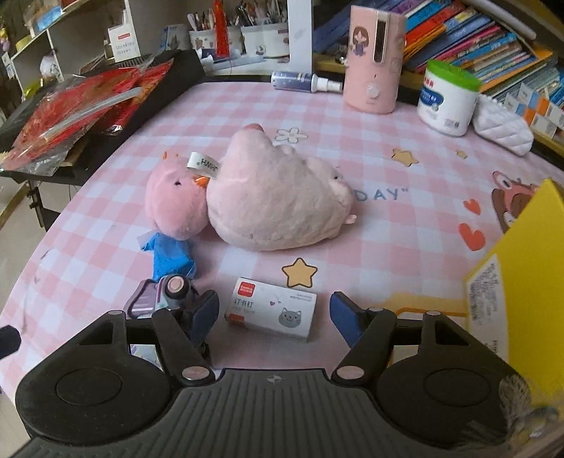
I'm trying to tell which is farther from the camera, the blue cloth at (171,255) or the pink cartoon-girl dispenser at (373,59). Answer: the pink cartoon-girl dispenser
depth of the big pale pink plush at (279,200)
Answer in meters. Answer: 0.158m
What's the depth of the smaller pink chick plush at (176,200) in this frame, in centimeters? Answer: 17.3cm
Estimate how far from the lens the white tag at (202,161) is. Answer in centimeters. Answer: 15.1cm
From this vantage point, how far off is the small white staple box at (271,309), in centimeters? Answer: 16.4cm
